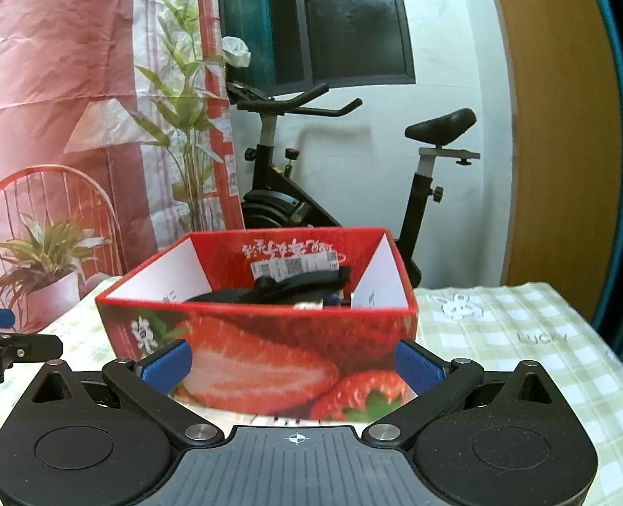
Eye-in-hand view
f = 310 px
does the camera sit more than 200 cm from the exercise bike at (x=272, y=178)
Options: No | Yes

No

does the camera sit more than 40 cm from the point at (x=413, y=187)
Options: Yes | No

Yes

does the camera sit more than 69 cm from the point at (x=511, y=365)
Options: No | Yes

No

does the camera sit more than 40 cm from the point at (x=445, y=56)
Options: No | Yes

Yes

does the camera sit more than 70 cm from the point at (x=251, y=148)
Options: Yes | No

Yes

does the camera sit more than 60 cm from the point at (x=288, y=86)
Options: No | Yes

Yes

